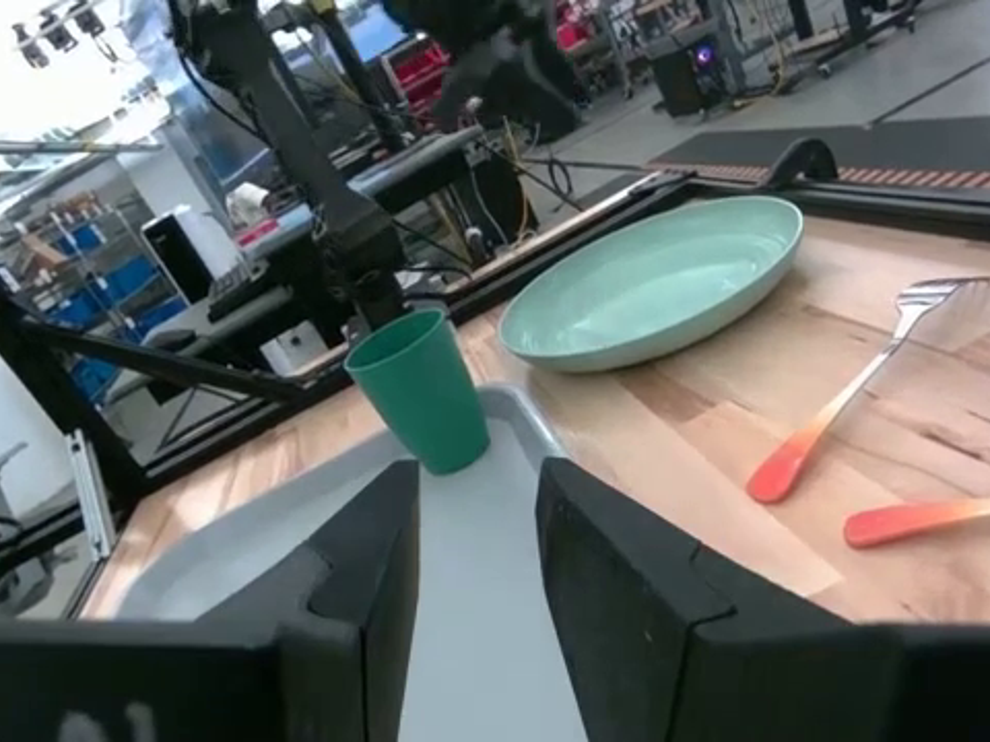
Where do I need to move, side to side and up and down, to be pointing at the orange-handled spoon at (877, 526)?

7.2 in right, then 4.0 in down

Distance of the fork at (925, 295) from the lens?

about 15.8 in

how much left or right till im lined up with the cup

0.7 in left

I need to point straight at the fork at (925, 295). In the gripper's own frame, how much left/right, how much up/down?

11.7 in right, then 1.6 in down

